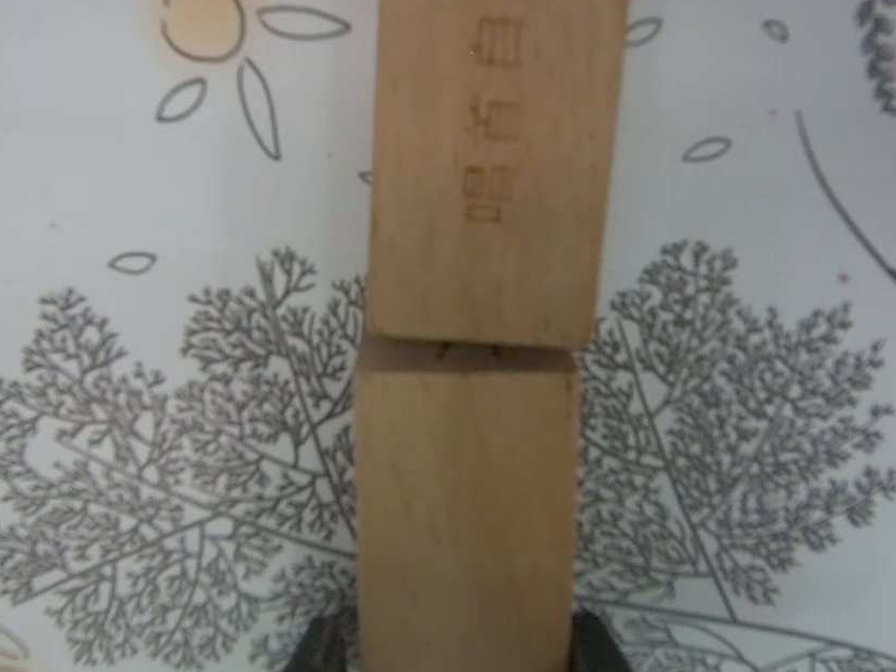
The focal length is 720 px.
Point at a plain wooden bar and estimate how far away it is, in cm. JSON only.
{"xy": [466, 414], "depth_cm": 7.7}
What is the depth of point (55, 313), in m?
0.091
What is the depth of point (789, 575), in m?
0.100
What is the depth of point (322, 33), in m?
0.085
